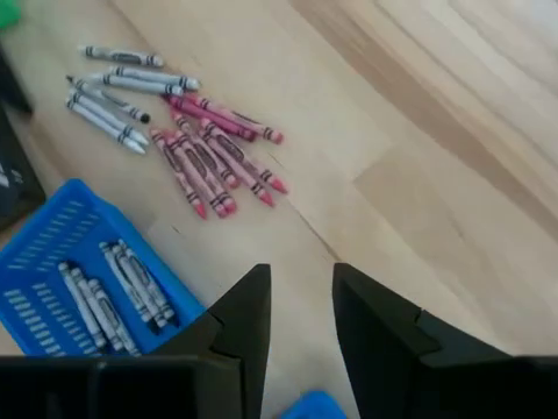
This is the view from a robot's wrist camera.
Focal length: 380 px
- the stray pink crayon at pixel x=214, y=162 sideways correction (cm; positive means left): 5.6
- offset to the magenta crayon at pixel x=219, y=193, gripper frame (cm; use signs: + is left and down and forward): [5.2, 3.7, 19.5]
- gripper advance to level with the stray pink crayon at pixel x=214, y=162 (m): 0.206
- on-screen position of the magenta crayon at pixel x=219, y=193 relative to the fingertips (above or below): above
